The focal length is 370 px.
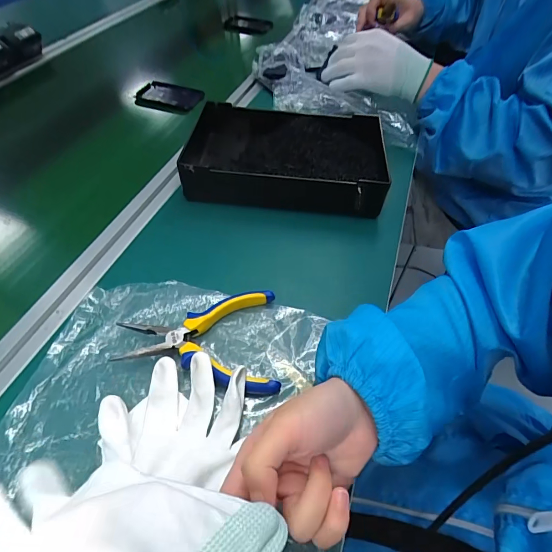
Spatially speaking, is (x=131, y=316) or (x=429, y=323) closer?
(x=429, y=323)

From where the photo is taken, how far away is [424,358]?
0.26 meters

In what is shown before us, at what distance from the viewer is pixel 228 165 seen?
518 millimetres

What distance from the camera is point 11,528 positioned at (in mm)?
134

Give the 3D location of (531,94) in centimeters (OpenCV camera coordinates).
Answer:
(34.3, -24.4, 49.1)

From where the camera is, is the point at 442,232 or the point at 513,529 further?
the point at 442,232

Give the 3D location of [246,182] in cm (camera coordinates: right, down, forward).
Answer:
(-3.6, -11.4, 44.5)

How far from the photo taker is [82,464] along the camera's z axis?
10.98 inches

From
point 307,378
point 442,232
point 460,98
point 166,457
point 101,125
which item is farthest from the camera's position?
point 101,125

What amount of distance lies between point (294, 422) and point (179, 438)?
0.397 ft

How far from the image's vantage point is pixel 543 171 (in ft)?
1.68

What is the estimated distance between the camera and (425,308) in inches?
11.81

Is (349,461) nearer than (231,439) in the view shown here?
Yes

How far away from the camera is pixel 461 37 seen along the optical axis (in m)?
0.81

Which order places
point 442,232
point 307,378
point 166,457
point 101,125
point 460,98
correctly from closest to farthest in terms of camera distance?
point 166,457 < point 307,378 < point 460,98 < point 442,232 < point 101,125

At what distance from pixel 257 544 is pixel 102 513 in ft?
0.23

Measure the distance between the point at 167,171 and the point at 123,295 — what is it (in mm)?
223

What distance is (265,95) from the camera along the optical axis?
0.68 metres

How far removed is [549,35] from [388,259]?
381 millimetres

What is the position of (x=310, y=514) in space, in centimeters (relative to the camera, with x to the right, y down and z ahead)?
(1.9, 13.2, 20.1)

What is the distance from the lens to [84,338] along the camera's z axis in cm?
34.3

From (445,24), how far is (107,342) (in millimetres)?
863

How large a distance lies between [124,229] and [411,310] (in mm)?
347
